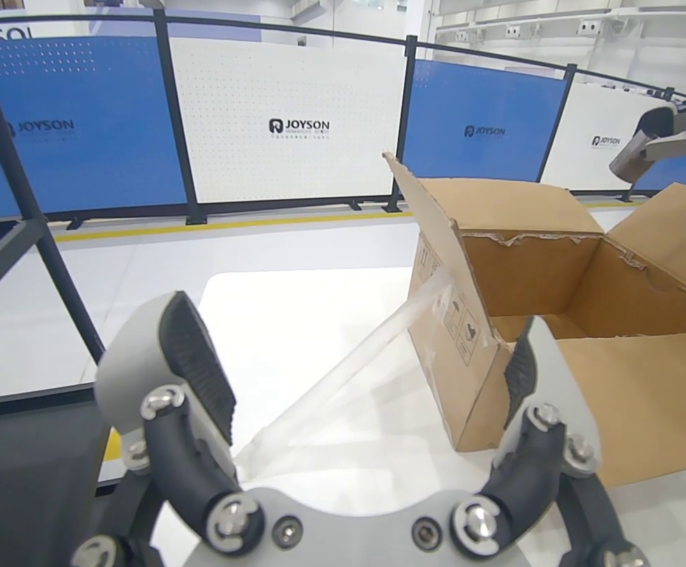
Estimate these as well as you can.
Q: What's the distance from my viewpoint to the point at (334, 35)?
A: 81.1 inches.
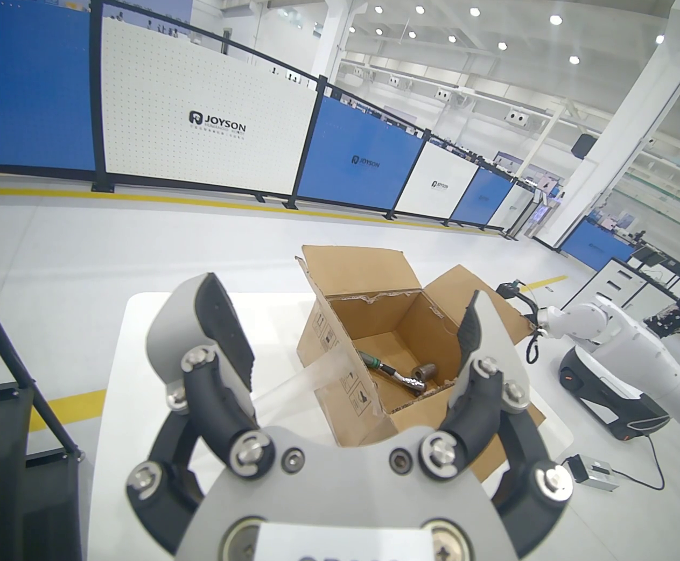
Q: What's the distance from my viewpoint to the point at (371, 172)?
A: 114.0 inches.
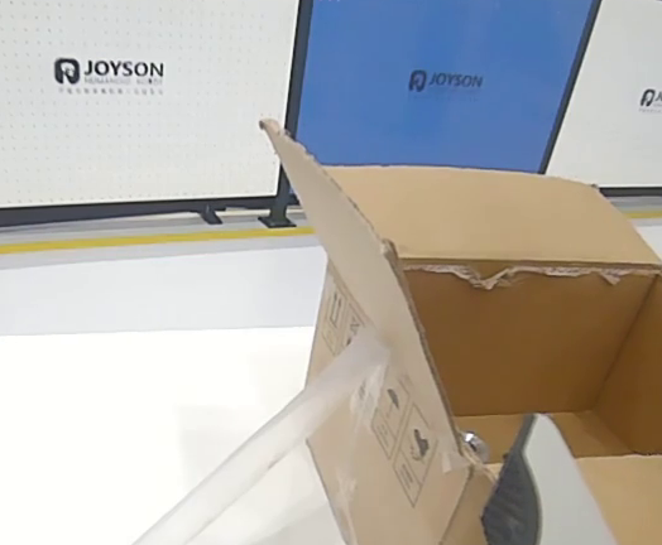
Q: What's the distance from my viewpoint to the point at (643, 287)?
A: 22.8 inches.
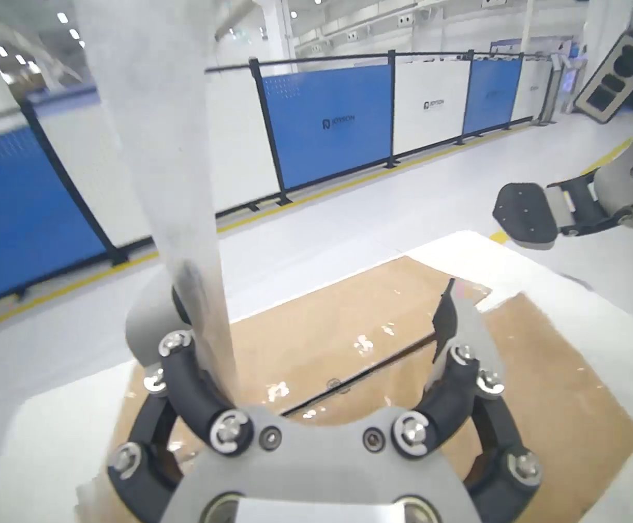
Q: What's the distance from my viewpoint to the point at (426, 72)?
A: 102.1 inches.
